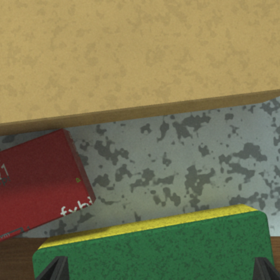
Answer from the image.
[request] How far away from the viewer does the box near [5, 196] sit?
[reply] Close to 16.8 centimeters.
[request] For this image, determine the depth of point [69, 3].
[reply] Maybe 15.2 centimeters.
[request] How far from the camera would you say point [64, 25] is?
[reply] I'd estimate 15.1 centimeters.
[request] Next, the distance between point [229, 78] and the box near [5, 196].
[reply] Roughly 10.7 centimeters.
[request] Give me the range from the camera to point [229, 78].
[reply] Somewhere near 15.3 centimeters.
[request] Please report the distance between the lens and point [48, 68].
[reply] Depth: 15.0 centimeters.
[request] What's the distance from my viewpoint to point [215, 45]?
[reply] That's 15.4 centimeters.
[request] Need depth of point [94, 63] from the camera.
[reply] Close to 15.1 centimeters.
